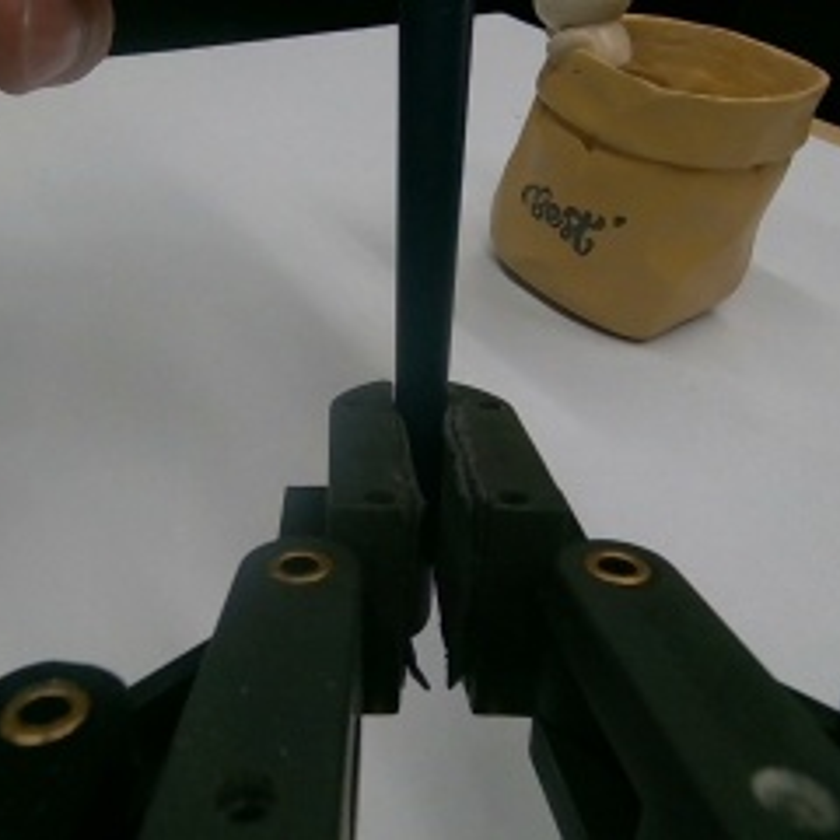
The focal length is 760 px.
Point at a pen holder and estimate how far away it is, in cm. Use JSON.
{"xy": [663, 138], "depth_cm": 20.2}
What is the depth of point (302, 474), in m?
0.19
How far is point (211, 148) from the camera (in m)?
0.34
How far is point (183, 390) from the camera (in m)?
0.21
